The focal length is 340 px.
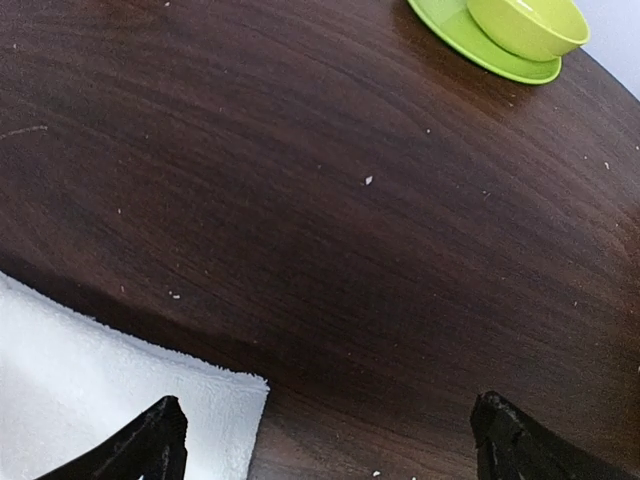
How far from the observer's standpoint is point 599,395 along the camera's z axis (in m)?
0.166

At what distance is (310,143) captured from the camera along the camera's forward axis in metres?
0.177

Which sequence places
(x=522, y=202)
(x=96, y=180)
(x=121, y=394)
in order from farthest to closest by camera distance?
(x=522, y=202) → (x=96, y=180) → (x=121, y=394)

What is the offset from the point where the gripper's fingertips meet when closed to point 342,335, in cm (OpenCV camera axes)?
(0.7, -0.9, 6.2)

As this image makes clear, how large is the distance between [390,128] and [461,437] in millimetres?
177

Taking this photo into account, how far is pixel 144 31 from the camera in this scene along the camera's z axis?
18.2 centimetres

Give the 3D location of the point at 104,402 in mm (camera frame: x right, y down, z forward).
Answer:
(-100, 74, 118)

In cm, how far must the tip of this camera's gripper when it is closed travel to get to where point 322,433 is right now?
6.2

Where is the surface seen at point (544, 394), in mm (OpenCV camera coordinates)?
(133, 95, 161)

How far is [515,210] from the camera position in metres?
0.188

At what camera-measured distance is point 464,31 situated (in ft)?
0.708

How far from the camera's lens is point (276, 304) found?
15.4cm

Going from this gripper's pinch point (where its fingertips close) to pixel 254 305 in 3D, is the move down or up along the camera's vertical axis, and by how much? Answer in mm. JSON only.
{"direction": "up", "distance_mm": 23}

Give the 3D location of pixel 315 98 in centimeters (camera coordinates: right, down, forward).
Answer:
(-0.5, -8.1, 18.5)

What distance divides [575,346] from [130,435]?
0.238 m

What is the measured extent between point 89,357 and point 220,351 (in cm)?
6.4

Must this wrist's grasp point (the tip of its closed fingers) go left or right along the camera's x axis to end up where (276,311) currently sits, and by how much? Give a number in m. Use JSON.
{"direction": "left", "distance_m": 0.024}

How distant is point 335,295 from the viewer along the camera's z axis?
0.159m

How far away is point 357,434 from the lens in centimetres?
14.3

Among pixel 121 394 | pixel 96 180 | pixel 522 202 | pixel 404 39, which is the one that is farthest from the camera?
pixel 404 39

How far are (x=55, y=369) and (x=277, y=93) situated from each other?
0.189 meters

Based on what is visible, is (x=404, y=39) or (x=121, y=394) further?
(x=404, y=39)

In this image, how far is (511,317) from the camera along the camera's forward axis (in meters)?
0.170

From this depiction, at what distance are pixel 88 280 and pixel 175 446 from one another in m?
0.103

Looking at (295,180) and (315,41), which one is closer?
(295,180)

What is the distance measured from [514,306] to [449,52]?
0.600 feet

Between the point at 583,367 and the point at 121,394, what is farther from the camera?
the point at 583,367
